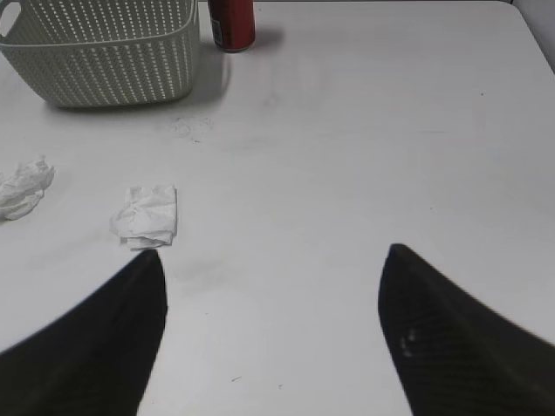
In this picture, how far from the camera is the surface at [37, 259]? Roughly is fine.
370 millimeters
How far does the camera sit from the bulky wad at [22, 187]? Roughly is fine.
403 millimeters
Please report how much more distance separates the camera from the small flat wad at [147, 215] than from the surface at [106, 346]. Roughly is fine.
303 millimeters
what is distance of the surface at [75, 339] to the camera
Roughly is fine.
77 millimeters
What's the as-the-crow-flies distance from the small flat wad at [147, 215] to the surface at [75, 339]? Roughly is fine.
318 millimeters
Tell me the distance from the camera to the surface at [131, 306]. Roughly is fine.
94 millimeters
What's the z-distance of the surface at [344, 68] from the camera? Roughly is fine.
520 millimeters
